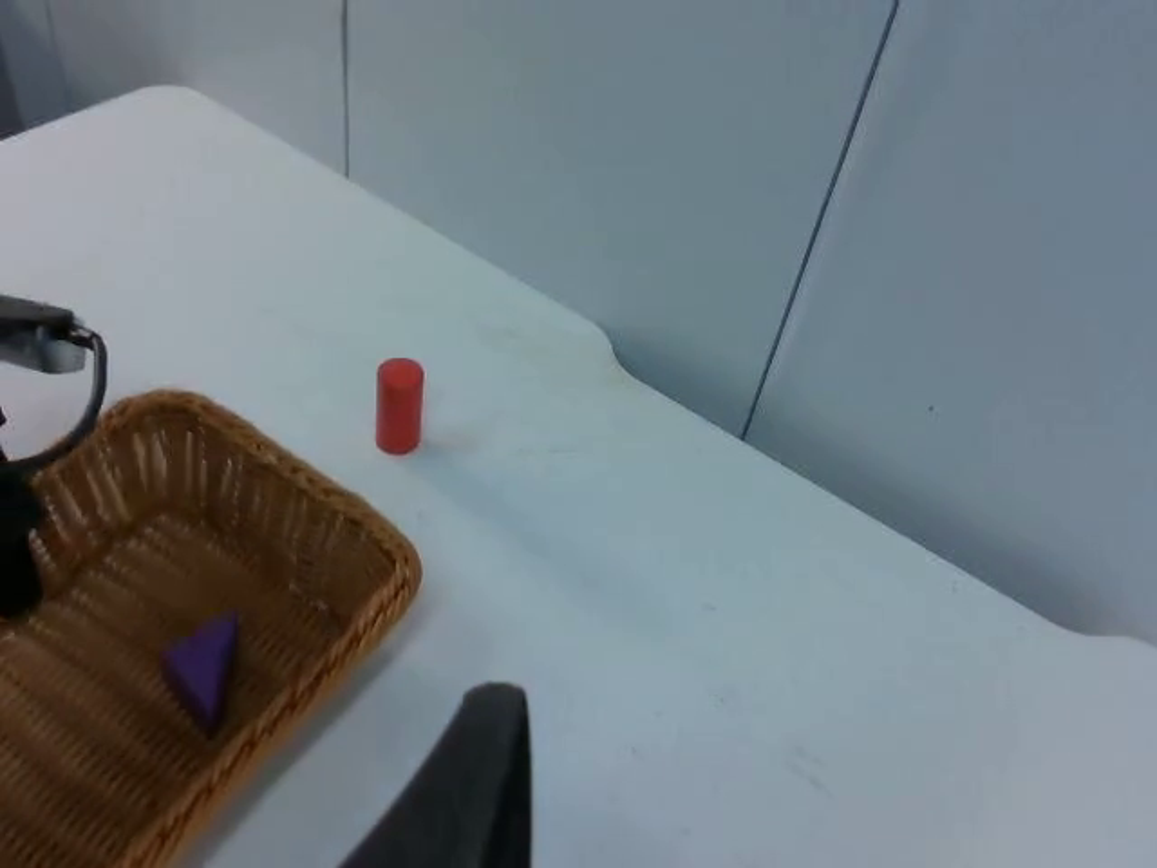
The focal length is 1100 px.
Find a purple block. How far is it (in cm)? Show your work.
Location: (199, 664)
Edges: (163, 663), (230, 676)
Size in pixels = sqrt((230 - 163)**2 + (676 - 663)**2) = 68 px
True size ~ 3.2 cm
Distance from the camera = focal length * true size / size in pixels = 1100 * 3.2 / 68 = 51.8 cm
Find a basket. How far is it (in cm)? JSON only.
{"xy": [183, 519], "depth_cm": 64.4}
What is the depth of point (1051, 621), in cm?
75.1
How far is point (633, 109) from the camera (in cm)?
73.0
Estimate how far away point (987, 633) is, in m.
0.690
